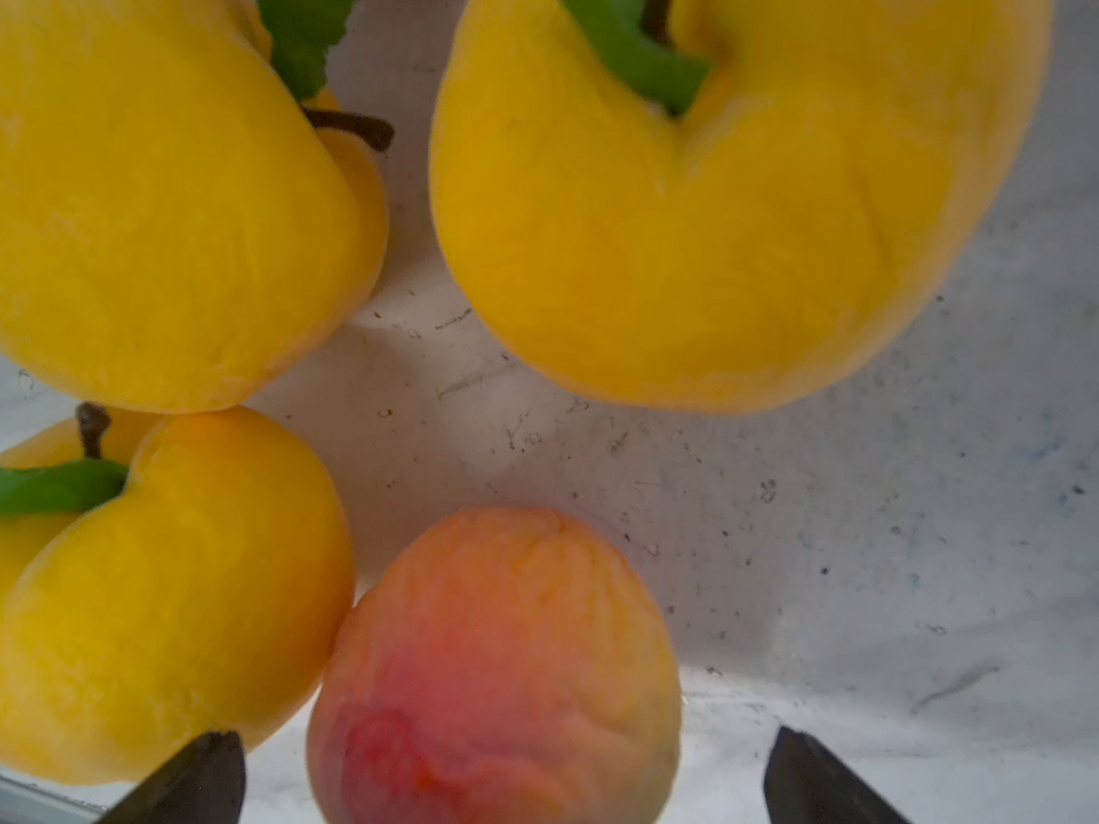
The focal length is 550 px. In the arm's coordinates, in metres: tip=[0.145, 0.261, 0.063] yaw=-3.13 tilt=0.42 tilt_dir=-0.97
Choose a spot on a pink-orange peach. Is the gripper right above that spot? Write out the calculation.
Pink-orange peach: pixel (496, 712)
Spot straight below the gripper: (510, 763)
Gap right in the picture ≈ 0.001 m
Gap up in the picture ≈ 0.018 m
Picture right, in the arm's axes = (cos(yaw), sin(yaw)) = (cos(-3.13), sin(-3.13)) = (-1.000, -0.012)
Picture up, in the arm's axes = (-sin(yaw), cos(yaw)) = (0.012, -1.000)
Move = gap right × picture right + gap up × picture up = 0.001 × (-1.000, -0.012) + 0.018 × (0.012, -1.000) = (-0.001, -0.018) m
Target = tip + move = (0.145, 0.261) + (-0.001, -0.018) = (0.144, 0.243) m
Distance to move = √((-0.001)² + (-0.018)²) = 0.018 m
Lined up (within 0.02 m)? 0.018 < 0.02, so yes
